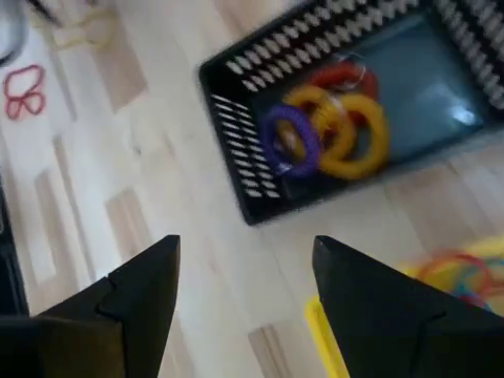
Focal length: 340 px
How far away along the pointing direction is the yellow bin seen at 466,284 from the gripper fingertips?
5.9 cm

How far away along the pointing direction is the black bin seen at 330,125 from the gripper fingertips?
11.5 cm

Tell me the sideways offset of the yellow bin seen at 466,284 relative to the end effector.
Right 12.7 cm

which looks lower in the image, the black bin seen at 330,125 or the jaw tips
The jaw tips

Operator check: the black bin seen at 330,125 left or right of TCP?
Right

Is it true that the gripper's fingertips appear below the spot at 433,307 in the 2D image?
No

